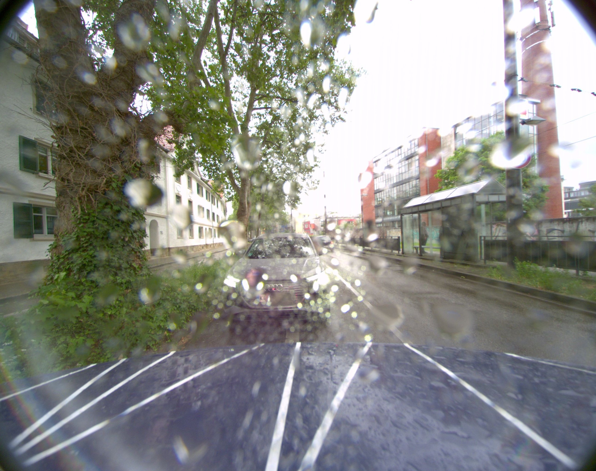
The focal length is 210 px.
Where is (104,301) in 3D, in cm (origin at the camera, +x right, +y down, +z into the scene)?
(-262, 86, 283)

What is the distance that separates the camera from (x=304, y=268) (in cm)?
389

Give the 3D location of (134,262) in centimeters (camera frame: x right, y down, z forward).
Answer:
(-267, 41, 340)

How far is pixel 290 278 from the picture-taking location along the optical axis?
337 cm

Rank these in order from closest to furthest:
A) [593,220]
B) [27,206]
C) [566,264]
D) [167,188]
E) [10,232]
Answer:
1. [566,264]
2. [10,232]
3. [27,206]
4. [593,220]
5. [167,188]

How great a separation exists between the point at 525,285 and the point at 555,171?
1490 inches

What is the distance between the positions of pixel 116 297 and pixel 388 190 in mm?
48328

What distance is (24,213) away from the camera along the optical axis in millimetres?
9099

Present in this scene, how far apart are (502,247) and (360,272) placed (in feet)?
15.2

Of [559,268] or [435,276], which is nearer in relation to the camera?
[559,268]

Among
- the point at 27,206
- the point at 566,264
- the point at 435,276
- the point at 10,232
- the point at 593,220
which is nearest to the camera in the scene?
the point at 566,264

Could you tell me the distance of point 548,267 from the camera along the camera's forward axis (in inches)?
225

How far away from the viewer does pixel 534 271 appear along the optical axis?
5.32 meters

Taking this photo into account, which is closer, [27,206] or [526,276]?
[526,276]

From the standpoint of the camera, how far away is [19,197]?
8955 mm

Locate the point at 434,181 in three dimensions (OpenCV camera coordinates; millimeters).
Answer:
(21615, -8963, 33360)

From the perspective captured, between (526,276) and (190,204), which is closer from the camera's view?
(526,276)

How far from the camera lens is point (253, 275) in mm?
3505

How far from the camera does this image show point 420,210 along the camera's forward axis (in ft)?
33.5

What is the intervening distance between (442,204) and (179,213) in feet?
75.6

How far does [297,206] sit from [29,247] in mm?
17291

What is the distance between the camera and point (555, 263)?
559cm

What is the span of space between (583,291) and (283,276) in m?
6.83
